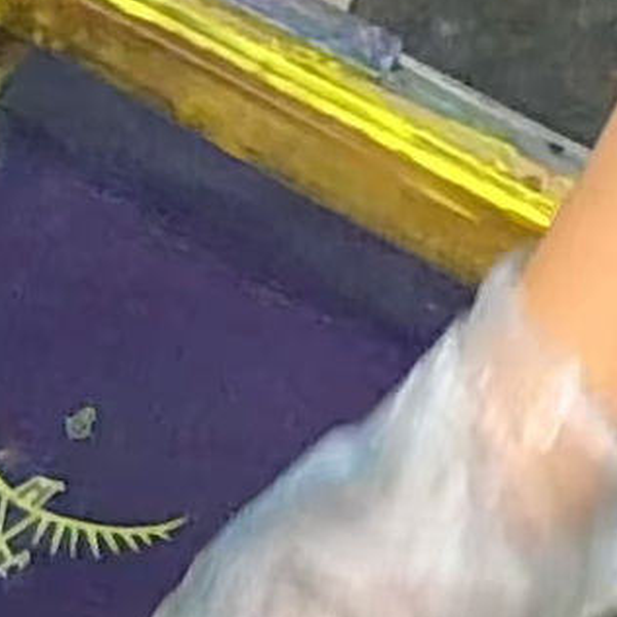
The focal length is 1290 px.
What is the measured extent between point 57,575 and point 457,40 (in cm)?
126.5

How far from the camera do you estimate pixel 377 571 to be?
1.179ft

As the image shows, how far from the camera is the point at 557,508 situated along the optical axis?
0.360m

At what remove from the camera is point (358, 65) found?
562 millimetres

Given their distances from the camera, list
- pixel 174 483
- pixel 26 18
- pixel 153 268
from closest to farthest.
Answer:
1. pixel 174 483
2. pixel 153 268
3. pixel 26 18

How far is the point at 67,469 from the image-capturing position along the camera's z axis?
1.540 ft

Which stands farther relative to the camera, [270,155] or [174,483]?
[270,155]

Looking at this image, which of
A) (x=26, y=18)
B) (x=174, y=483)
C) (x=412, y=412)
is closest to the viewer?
(x=412, y=412)

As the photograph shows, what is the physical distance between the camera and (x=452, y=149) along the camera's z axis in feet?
1.808

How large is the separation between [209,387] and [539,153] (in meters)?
0.174

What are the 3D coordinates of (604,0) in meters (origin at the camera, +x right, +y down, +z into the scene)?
(0.361, -0.379, 1.638)

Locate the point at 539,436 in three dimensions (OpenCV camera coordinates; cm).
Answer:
(6.1, 3.4, 35.3)

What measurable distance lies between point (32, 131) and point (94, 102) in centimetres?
3.2

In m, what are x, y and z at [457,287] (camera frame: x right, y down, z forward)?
(0.060, -0.008, 0.534)

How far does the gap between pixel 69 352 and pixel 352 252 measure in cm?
12.6

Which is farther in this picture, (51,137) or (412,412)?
(51,137)

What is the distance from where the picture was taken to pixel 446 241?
1.805 feet

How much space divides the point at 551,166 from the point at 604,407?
0.220 m

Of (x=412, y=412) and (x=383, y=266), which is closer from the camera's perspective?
(x=412, y=412)

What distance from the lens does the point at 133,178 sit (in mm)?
545

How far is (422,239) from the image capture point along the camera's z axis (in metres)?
0.550

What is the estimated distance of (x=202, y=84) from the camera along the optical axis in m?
0.570

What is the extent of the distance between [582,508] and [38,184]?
0.912 ft
